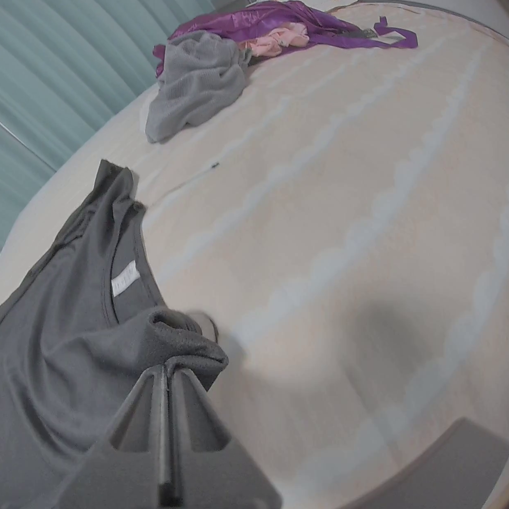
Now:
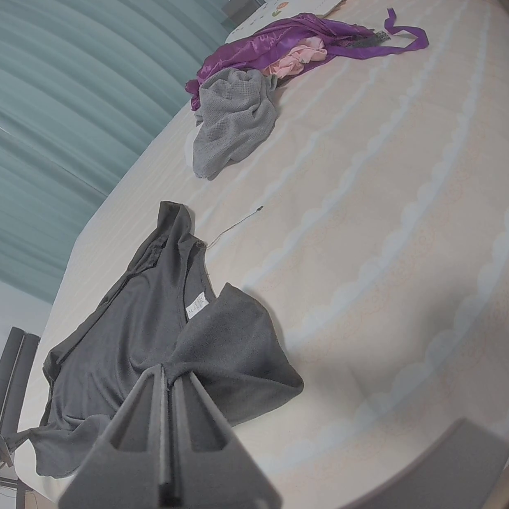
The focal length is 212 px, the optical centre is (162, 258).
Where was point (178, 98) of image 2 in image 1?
[147, 80]
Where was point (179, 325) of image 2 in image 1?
[102, 303]
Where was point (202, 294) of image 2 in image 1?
[132, 264]
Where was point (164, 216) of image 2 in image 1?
[103, 177]
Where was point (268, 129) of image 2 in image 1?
[234, 95]
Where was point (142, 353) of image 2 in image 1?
[55, 337]
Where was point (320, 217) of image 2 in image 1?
[290, 172]
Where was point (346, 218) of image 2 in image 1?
[325, 173]
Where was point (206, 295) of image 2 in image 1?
[138, 265]
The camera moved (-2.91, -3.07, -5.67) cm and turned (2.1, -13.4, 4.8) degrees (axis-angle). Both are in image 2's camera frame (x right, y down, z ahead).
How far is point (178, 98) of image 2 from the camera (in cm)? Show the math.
Match in image 1: (147, 80)
Lens distortion: too large to triangulate
Depth by eye ≈ 126.7 cm
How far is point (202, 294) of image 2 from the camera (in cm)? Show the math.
Match in image 1: (132, 264)
Lens distortion: small
Without the rotation = (132, 264) rotated by (-2.1, 13.4, -4.8) degrees = (183, 272)
Parallax in y = 272 - 294 = -22 px
Pixels from centre = 272 - 258 = 14 px
Depth = (focal length × move down - pixels from centre × move ahead) / parallax = (212 × (-3.07) - 14 × (-5.67)) / (-22) = (-650.84 - (-79.38)) / (-22) = -571.46 / (-22) = 26.0 cm
